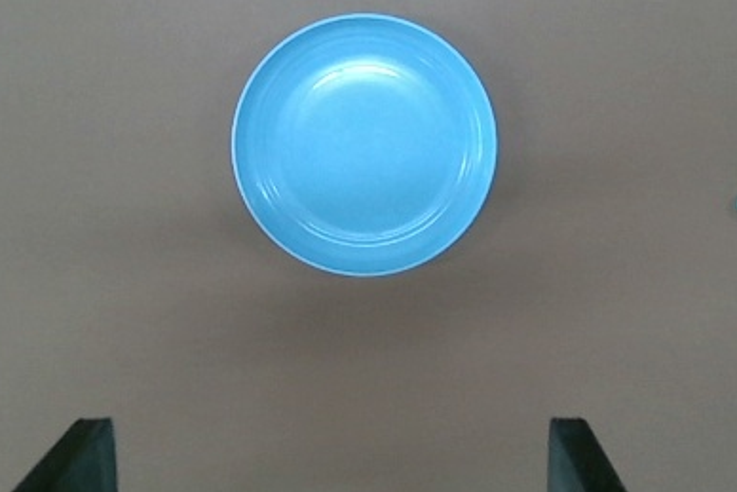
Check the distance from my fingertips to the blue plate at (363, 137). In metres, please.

~0.408 m.

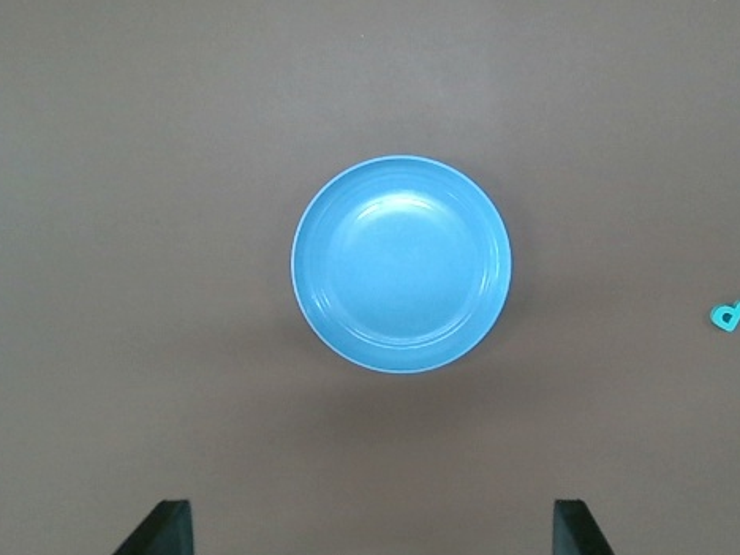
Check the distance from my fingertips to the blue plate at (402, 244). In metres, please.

~0.412 m.

